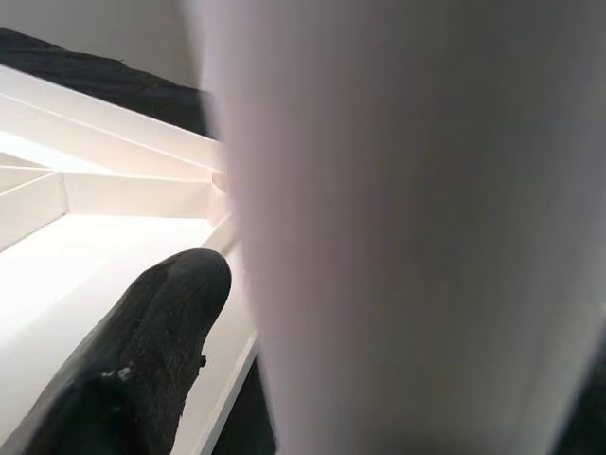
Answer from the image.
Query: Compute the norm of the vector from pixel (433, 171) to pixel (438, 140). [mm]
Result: 4 millimeters
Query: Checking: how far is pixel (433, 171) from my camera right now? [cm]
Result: 4.5 centimeters
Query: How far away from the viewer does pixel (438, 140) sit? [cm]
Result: 4.4 centimeters
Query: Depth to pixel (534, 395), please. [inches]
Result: 2.4 inches
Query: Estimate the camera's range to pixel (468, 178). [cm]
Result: 4.5 centimeters
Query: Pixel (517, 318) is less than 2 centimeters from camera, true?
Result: No
